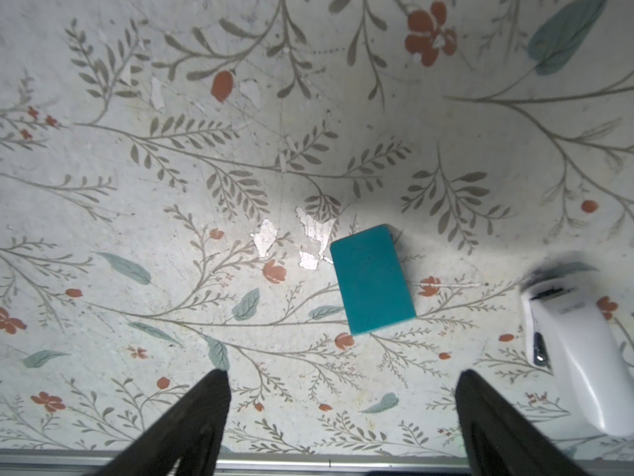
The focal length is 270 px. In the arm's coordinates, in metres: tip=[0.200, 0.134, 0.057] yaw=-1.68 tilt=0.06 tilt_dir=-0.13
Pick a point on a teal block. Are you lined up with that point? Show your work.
Teal block: pixel (377, 300)
Where the gripper would land: (341, 293)
Error right in the picture ≈ 0.016 m
Error up in the picture ≈ 0.013 m (measured in the arm's xy plane; from this camera angle, the point appears below the landing spot)
Picture right, in the arm's axes = (cos(yaw), sin(yaw)) = (cos(-1.68), sin(-1.68)) = (-0.109, -0.994)
Picture up, in the arm's axes = (-sin(yaw), cos(yaw)) = (0.994, -0.109)
Move = error right * picture right + error up * picture up = 0.016 * (-0.109, -0.994) + 0.013 * (0.994, -0.109) = (0.011, -0.017) m
New position = tip + move = (0.200, 0.134) + (0.011, -0.017) = (0.211, 0.117) m
Length of the move = sqrt(0.011^2 + (-0.017)^2) = 0.02025 m
Lined up (within 0.02 m)? 0.02025 >= 0.02, so no
